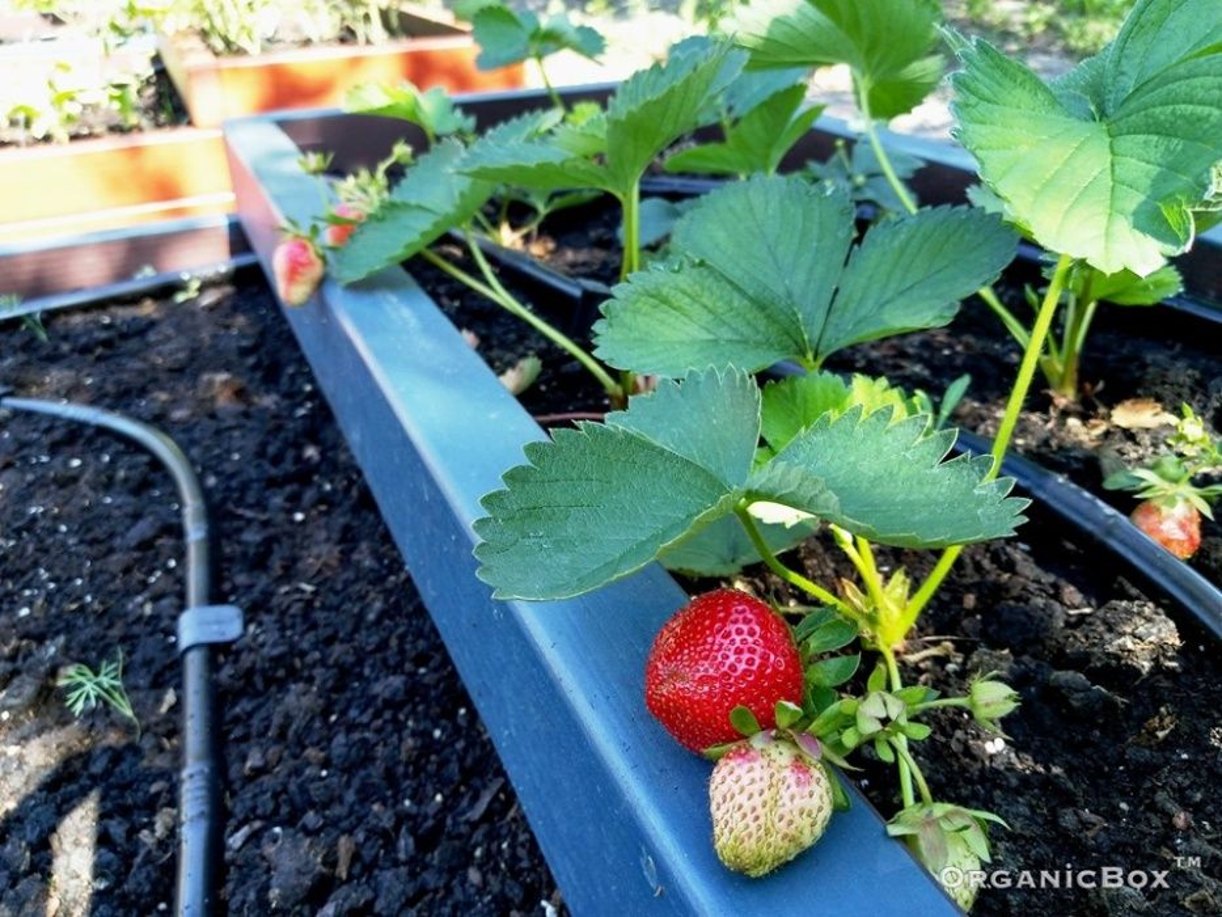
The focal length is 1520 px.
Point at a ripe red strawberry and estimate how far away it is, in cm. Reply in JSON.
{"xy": [721, 667], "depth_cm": 31.8}
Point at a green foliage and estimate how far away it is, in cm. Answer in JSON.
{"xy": [719, 476], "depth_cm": 31.9}
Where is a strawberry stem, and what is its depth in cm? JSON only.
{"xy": [1002, 430], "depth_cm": 38.5}
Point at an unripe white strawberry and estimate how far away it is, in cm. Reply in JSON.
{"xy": [766, 804], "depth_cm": 29.9}
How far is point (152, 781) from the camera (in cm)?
47.5
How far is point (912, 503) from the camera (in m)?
0.31
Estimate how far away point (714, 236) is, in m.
0.44
